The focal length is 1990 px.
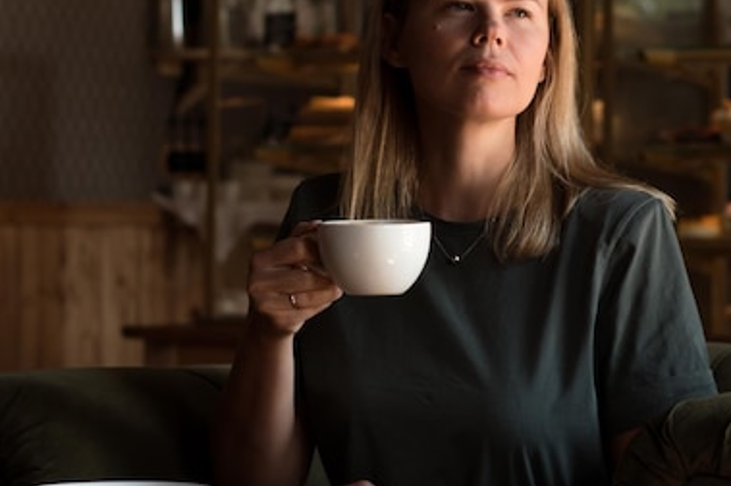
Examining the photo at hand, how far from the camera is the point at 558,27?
2515mm

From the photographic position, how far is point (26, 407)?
8.17 ft

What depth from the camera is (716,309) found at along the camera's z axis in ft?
18.0

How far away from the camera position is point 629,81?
561cm

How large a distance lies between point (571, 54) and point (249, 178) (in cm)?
361

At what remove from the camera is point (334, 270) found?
6.26 ft

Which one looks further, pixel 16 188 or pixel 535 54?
pixel 16 188

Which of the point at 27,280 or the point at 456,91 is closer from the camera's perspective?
the point at 456,91

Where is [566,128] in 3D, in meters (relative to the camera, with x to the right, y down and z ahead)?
(0.25, -0.15, 2.51)

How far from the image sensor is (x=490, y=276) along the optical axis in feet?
7.88

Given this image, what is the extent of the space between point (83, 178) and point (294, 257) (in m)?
5.40

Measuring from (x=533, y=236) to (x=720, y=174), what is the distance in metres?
3.19

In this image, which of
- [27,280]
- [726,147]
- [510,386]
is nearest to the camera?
[510,386]

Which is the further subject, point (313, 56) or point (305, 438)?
point (313, 56)

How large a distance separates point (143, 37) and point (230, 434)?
210 inches

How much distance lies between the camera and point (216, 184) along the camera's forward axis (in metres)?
6.07

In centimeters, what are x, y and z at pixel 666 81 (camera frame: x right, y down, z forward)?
(85, -46, 561)

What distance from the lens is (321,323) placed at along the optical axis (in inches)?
97.4

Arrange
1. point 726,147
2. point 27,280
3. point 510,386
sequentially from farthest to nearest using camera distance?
point 27,280 > point 726,147 > point 510,386

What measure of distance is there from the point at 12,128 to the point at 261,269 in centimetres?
512

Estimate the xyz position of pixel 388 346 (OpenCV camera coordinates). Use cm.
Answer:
(3, 12, 241)

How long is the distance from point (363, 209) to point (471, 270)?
0.18m

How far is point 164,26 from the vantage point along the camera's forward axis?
7583 millimetres
